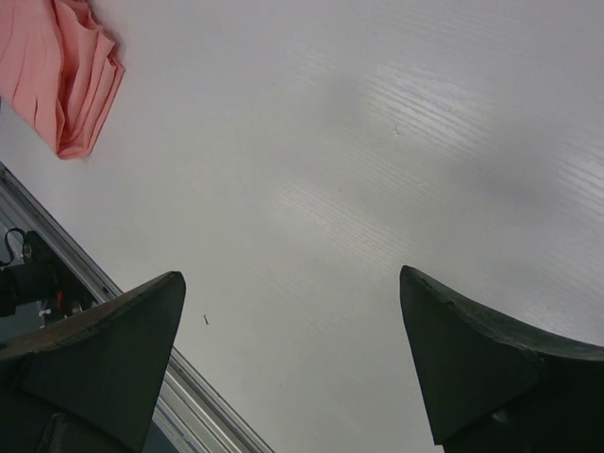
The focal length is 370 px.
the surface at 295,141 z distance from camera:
0.334 meters
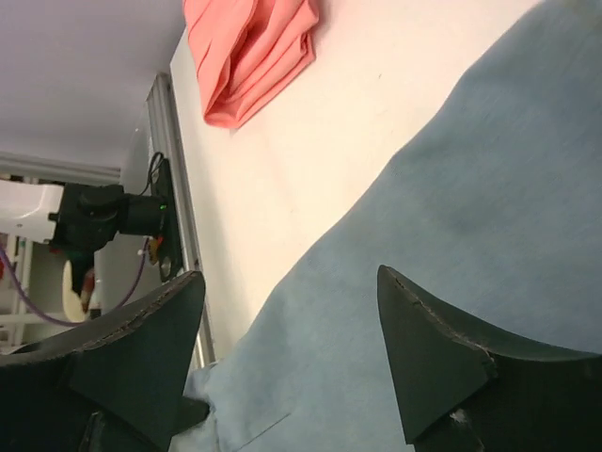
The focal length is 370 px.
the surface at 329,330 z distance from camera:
0.273 meters
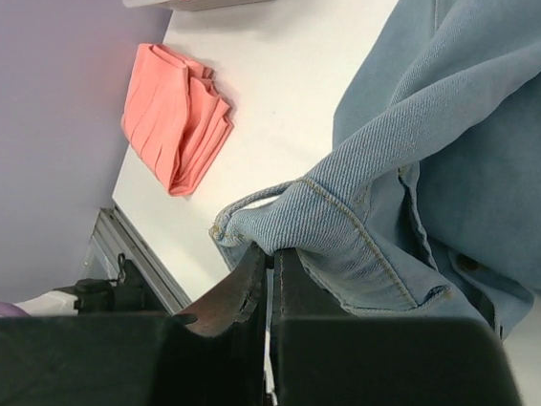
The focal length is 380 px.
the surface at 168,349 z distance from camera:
0.034 meters
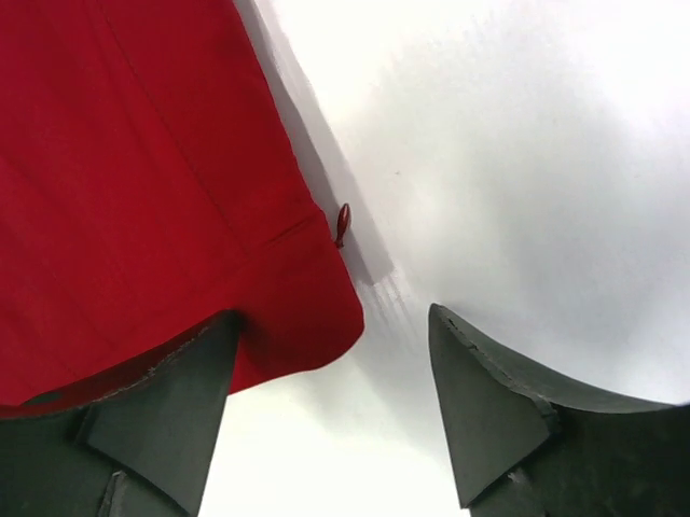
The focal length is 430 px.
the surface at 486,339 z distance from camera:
0.108 meters
